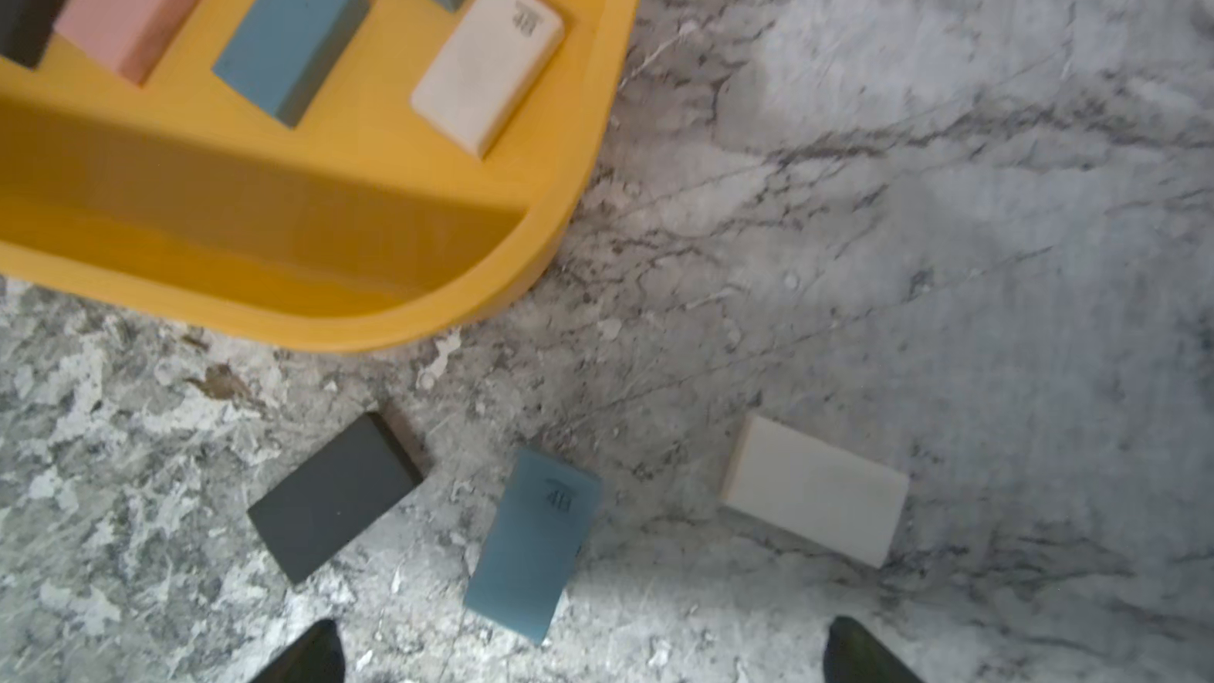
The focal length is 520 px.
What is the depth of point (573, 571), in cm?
15.4
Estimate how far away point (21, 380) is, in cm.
16.9
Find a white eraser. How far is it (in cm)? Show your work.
Location: (499, 46)
Endpoints: (449, 38), (526, 90)
Size in the image = sqrt((526 - 449)^2 + (90 - 38)^2) = 93 px
Actual size: about 2.7 cm
Depth = focal length * actual size / size in the image = 520 * 2.7 / 93 = 15.1 cm
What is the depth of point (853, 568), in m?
0.150
